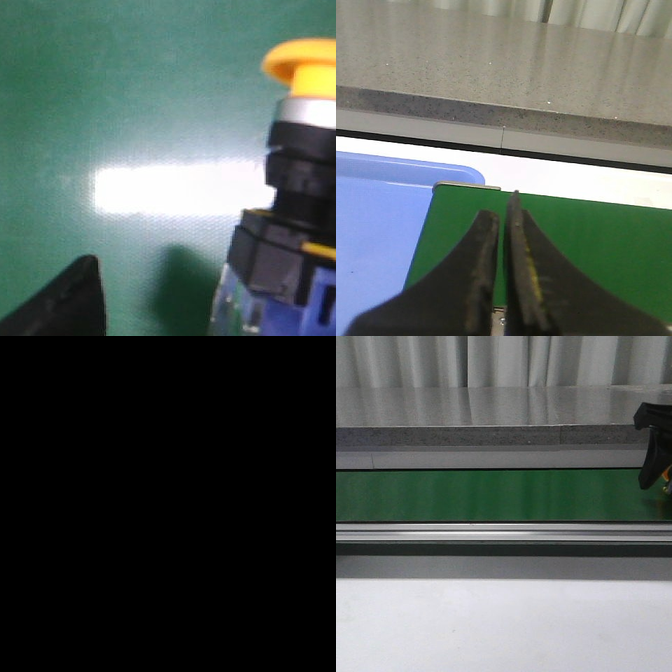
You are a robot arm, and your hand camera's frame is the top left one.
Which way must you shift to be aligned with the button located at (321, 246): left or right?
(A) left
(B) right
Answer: B
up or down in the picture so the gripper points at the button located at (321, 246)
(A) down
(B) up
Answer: B
